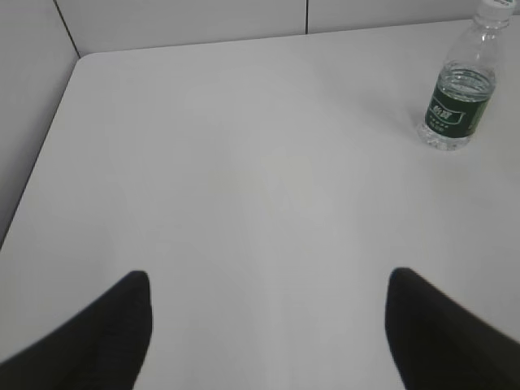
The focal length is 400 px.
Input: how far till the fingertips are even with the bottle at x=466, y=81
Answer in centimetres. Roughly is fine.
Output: 34
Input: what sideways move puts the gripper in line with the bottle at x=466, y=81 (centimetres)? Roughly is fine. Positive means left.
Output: -22
